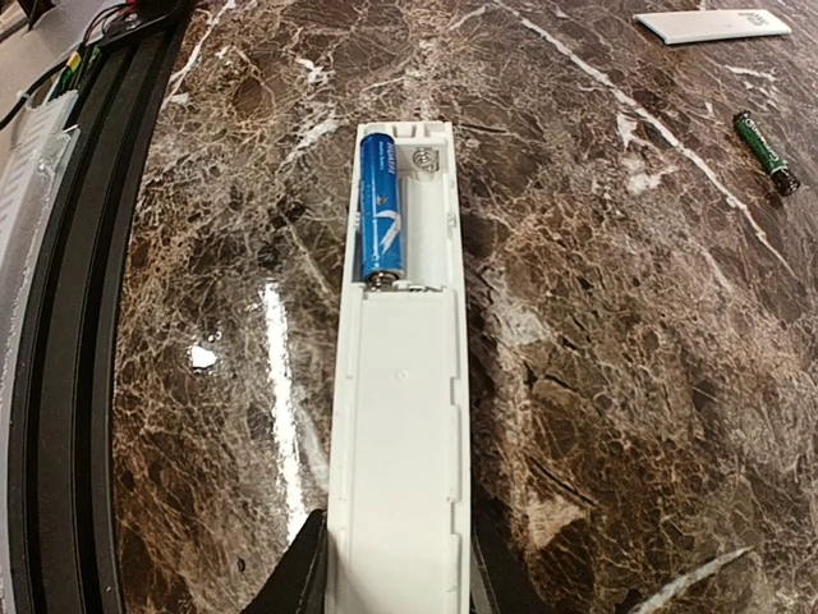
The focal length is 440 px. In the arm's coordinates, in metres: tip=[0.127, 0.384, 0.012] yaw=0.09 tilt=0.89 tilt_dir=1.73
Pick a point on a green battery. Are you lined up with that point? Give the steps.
Green battery: pixel (748, 131)
Where the gripper would land if lowered straight down: (398, 530)
Gap right in the image ~ 0.152 m
Gap up in the image ~ 0.134 m
Image right, in the arm's axes = (cos(yaw), sin(yaw)) = (cos(0.09), sin(0.09)) = (0.996, 0.090)
Image up, in the arm's axes = (-sin(yaw), cos(yaw)) = (-0.090, 0.996)
Move = gap right * image right + gap up * image up = 0.152 * (0.996, 0.090) + 0.134 * (-0.090, 0.996) = (0.139, 0.147) m
Goal = tip + move = (0.127, 0.384) + (0.139, 0.147) = (0.266, 0.531) m
Length of the move = sqrt(0.139**2 + 0.147**2) = 0.202 m
Lined up (within 0.02 m)? 0.202 >= 0.02, so no
